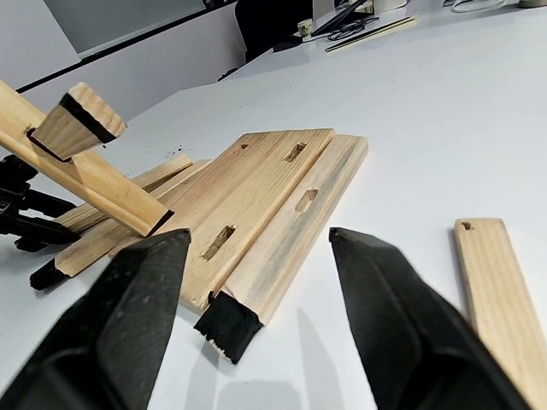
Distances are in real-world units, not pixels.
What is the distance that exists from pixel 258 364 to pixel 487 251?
139 mm

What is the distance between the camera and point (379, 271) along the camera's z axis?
0.066 meters

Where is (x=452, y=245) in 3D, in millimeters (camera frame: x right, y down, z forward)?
(110, 16, 157)

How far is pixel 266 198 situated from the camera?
21.4cm

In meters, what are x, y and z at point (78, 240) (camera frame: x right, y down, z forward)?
(-0.201, 0.022, 0.272)

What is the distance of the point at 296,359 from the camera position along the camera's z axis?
141 mm

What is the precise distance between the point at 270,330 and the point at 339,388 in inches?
1.93

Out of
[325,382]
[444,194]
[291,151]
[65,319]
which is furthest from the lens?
[291,151]

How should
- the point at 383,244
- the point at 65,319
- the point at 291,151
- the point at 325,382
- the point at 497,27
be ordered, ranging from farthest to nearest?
the point at 497,27 > the point at 291,151 > the point at 325,382 > the point at 383,244 > the point at 65,319

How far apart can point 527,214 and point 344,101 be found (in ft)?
0.882

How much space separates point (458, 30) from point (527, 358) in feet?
1.698

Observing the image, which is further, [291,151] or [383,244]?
[291,151]

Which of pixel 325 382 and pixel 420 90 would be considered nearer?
pixel 325 382

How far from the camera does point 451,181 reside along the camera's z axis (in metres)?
0.194

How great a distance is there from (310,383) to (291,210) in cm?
11.5

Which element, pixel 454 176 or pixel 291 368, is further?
pixel 454 176

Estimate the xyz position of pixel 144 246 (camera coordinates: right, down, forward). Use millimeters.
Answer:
(-36, 8, 76)

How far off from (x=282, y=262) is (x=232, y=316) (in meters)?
0.045

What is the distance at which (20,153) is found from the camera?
0.176 metres

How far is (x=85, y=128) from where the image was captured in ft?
0.518

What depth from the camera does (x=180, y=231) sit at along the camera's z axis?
9.7 centimetres

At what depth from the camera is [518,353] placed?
0.105m

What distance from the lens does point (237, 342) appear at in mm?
145
